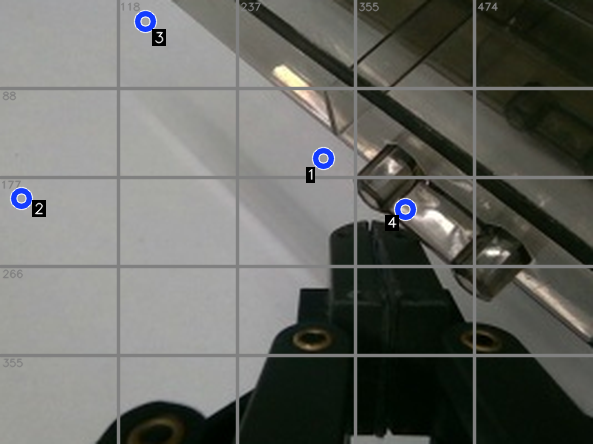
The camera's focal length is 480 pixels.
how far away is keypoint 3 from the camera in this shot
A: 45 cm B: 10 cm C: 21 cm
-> C
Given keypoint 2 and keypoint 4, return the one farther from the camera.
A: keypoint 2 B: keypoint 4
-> A
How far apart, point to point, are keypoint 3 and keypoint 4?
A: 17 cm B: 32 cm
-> A
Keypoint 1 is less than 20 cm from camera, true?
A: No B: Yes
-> B
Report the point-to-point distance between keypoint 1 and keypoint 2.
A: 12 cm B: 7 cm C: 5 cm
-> A
